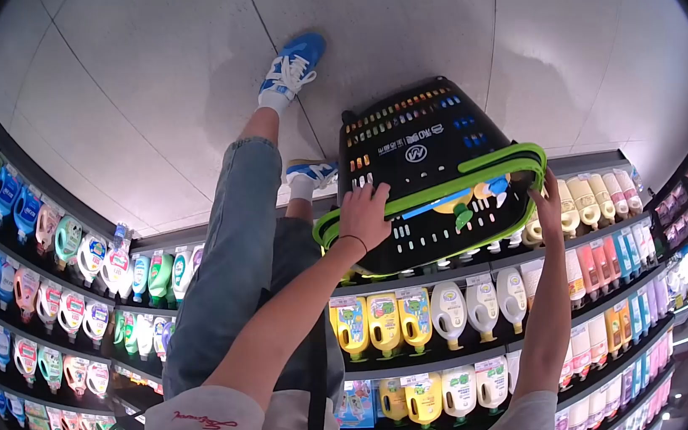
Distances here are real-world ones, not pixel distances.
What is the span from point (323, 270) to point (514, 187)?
1.770ft

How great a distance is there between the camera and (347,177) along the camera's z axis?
0.598m

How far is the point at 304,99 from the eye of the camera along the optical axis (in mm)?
724

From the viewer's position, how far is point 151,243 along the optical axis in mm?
1339

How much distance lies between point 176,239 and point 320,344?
50.83 inches

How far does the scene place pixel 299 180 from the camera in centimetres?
90.1

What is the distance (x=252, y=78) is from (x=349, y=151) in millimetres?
358

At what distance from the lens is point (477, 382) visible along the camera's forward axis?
68.9 centimetres

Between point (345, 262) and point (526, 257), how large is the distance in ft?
2.892

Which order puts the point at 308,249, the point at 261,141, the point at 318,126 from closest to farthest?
1. the point at 261,141
2. the point at 308,249
3. the point at 318,126

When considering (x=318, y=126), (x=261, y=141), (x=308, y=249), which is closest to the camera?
(x=261, y=141)

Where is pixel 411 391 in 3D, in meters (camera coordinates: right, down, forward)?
(0.238, 0.620, 0.731)

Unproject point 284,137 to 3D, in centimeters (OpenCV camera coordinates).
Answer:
(-20.3, -26.4, 84.4)

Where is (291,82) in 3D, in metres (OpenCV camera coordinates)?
(-0.127, -0.325, 0.568)

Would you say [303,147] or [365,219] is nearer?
[365,219]

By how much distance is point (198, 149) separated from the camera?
0.849 meters

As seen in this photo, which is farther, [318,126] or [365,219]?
[318,126]

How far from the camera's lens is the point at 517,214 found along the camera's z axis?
1.908 ft

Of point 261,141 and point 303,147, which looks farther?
point 303,147

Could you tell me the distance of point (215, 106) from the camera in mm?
691

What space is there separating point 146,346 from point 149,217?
75.8cm

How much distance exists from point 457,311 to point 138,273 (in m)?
1.807

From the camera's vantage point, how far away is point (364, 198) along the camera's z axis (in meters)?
0.457
